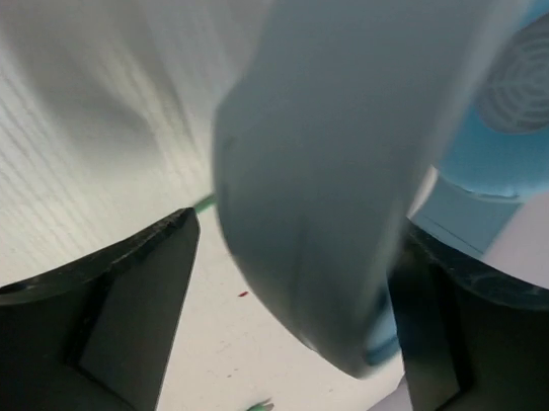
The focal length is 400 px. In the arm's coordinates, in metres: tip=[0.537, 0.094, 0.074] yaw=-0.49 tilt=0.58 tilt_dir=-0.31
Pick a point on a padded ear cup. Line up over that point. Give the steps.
Padded ear cup: pixel (481, 167)
Going straight down, the gripper lands at: (232, 146)
Gap right in the image ≈ 0.110 m
Gap up in the image ≈ -0.025 m
Image right, in the arm's axes = (cos(yaw), sin(yaw)) = (cos(-0.49), sin(-0.49)) = (0.882, -0.471)
Image up, in the arm's axes = (-sin(yaw), cos(yaw)) = (0.471, 0.882)
Move = gap right * image right + gap up * image up = 0.110 * (0.882, -0.471) + (-0.025) * (0.471, 0.882) = (0.085, -0.074) m
Goal = tip + move = (0.537, 0.094) + (0.085, -0.074) = (0.622, 0.020) m
Distance to move = sqrt(0.085^2 + (-0.074)^2) = 0.113 m
Lined up before moving (within 0.02 m)? 0.113 >= 0.02, so no
